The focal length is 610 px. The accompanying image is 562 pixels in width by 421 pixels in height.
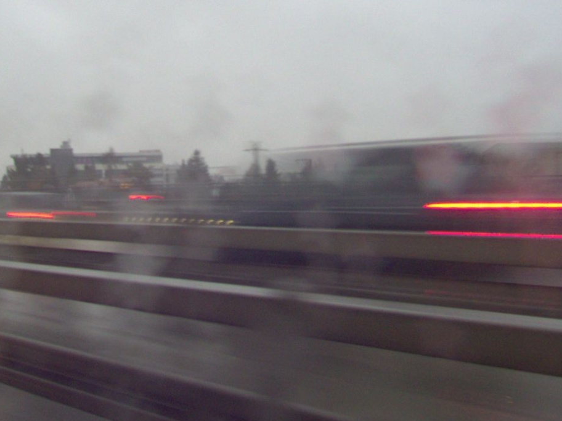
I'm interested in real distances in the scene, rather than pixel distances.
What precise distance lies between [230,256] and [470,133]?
277 centimetres

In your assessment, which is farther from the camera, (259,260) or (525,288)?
(259,260)

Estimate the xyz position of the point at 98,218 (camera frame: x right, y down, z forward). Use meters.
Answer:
(-4.53, 0.21, 14.73)

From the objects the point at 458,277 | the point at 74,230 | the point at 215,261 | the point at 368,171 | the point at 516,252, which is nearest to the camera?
the point at 516,252

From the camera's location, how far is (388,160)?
20.3 feet

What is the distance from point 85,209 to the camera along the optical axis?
47.1 ft

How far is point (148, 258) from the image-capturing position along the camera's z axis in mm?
5388

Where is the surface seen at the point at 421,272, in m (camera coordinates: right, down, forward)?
(0.85, 0.38, 4.05)

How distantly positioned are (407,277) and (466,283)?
14.0 inches

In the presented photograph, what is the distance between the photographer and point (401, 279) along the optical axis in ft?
13.8

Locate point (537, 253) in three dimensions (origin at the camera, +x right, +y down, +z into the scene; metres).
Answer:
(1.27, 0.21, 3.41)

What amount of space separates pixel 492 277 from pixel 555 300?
1.08ft

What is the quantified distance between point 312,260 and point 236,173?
2.55 feet

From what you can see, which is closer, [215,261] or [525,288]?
[525,288]

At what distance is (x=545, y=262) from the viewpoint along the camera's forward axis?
3.41 metres

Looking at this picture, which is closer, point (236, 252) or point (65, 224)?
point (236, 252)

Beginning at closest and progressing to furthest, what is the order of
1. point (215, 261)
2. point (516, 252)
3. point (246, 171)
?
point (516, 252) → point (246, 171) → point (215, 261)

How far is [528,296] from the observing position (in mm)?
3710

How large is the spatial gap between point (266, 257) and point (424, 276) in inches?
40.6

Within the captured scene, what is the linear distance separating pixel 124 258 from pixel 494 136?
11.7 feet

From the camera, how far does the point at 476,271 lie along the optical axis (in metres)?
3.75

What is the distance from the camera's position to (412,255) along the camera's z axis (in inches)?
148

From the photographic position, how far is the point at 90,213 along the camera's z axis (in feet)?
48.0
